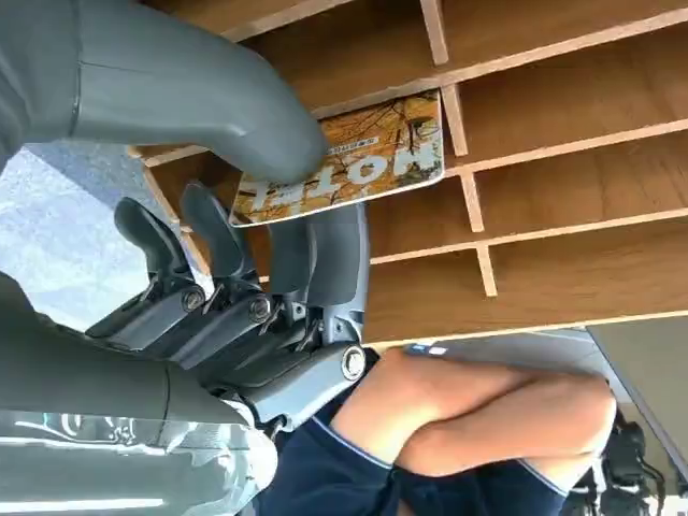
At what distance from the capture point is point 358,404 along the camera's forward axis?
1.501 ft

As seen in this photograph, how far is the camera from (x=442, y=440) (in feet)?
1.508

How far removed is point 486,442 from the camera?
0.459 meters

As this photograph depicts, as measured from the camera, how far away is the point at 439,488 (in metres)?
0.496

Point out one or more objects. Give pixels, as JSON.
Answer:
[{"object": "hotel card", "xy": [355, 161]}]

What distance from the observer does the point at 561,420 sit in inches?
18.22

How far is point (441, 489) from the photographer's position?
0.497 metres

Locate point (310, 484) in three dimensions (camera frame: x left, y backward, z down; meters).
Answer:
(0.031, -0.430, 0.211)

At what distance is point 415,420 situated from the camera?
0.458 metres

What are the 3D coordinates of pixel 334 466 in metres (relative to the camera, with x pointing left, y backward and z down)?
(0.009, -0.438, 0.197)

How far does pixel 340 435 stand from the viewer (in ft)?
1.476
